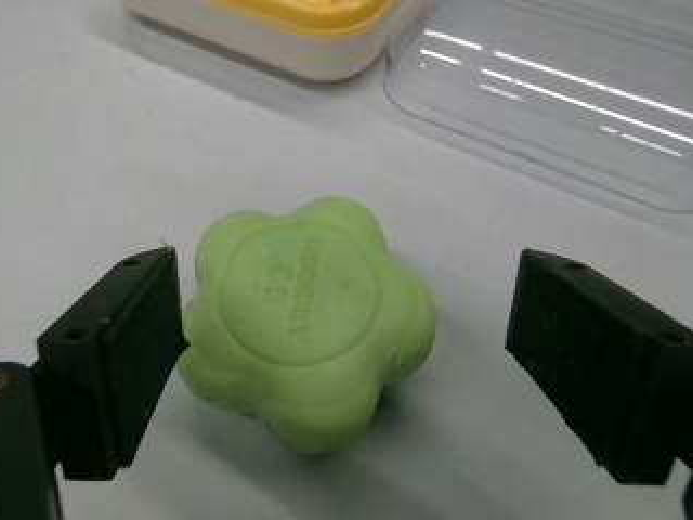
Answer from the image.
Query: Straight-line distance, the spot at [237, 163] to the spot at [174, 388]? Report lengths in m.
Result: 0.085 m
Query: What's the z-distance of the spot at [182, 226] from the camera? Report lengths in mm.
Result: 159 mm
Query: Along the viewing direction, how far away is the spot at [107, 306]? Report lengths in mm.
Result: 69 mm
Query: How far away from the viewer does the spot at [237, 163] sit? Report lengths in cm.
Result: 17.4 cm
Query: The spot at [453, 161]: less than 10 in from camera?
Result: yes
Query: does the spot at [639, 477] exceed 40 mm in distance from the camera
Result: yes
